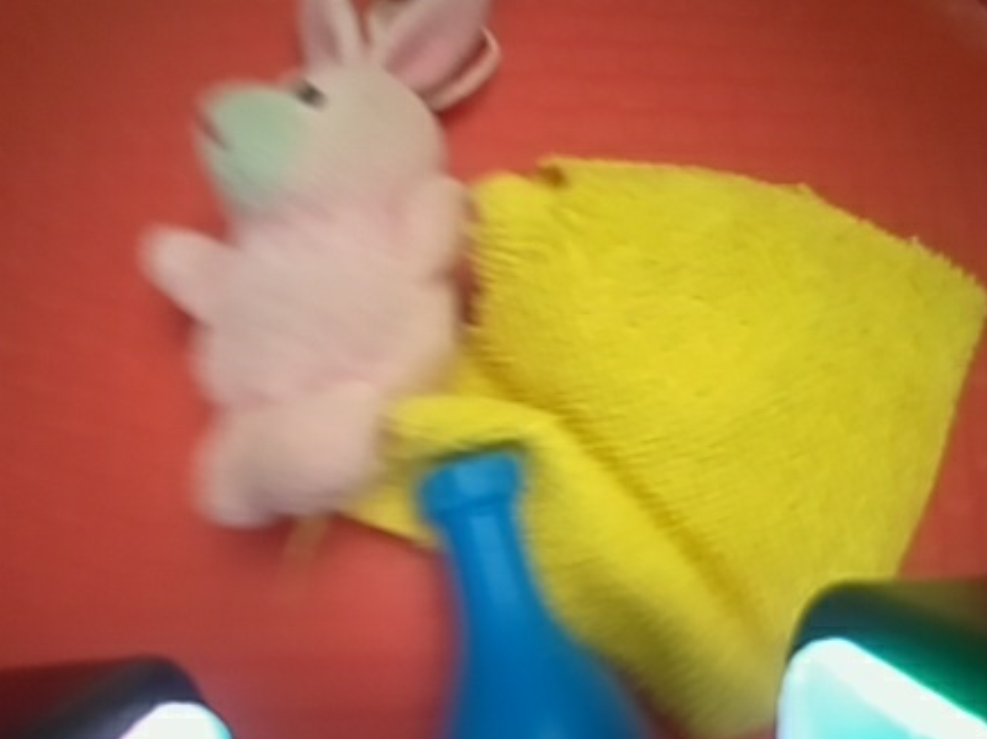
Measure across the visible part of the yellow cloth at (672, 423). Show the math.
Physical size: about 8.1 cm
Edge pixels: (588, 643), (764, 185)
Size in pixels = sqrt((764 - 588)^2 + (643 - 185)^2) = 491 px
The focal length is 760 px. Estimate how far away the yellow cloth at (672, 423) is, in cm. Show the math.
Distance from the camera = focal length * physical size / size in pixels = 760 * 8.1 / 491 = 12.5 cm
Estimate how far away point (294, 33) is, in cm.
15.3
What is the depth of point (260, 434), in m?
0.102
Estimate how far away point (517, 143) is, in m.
0.151
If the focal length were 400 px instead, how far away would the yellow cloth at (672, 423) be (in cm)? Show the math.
Distance from the camera = focal length * physical size / size in pixels = 400 * 8.1 / 491 = 6.6 cm
